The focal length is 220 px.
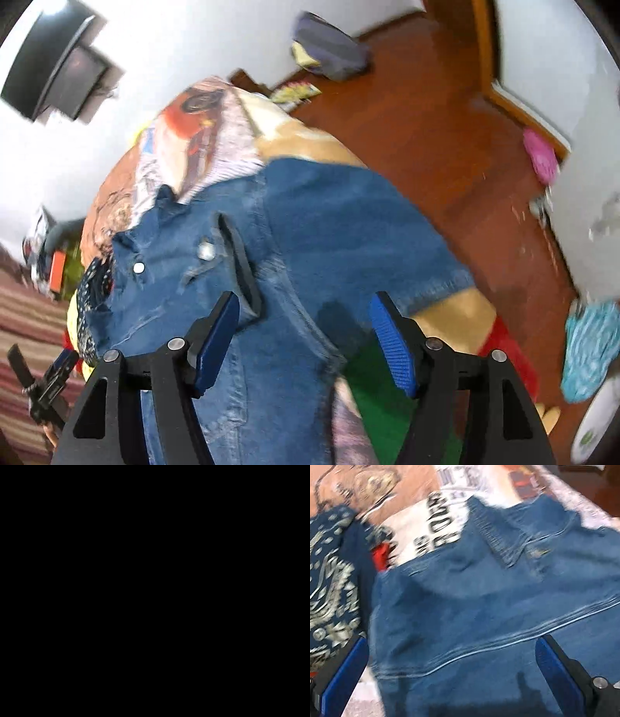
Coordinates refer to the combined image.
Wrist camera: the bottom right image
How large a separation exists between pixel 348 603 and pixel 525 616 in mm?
190

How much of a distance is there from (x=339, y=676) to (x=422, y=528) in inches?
12.49

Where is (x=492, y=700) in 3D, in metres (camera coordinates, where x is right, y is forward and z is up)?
(0.025, 0.170, -0.096)

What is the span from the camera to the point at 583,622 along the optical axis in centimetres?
22.0

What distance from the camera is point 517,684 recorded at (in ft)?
0.595

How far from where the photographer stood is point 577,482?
1.498 metres

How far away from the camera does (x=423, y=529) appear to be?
351 mm

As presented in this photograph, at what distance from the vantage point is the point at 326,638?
0.179 metres

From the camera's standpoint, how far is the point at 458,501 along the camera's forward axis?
35.8 centimetres

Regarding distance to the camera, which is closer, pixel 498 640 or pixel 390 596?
pixel 390 596

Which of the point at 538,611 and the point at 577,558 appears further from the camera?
the point at 577,558

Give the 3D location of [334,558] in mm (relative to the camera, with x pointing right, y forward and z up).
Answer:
(-150, 215, 37)

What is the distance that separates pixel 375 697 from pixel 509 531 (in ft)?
0.873

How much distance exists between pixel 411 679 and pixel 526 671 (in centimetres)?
10.7

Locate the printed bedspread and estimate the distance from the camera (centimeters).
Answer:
[388, 471], 45.8 centimeters

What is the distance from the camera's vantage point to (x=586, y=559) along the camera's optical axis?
0.908 feet

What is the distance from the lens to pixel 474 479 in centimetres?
42.2

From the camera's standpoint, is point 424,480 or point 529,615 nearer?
point 529,615
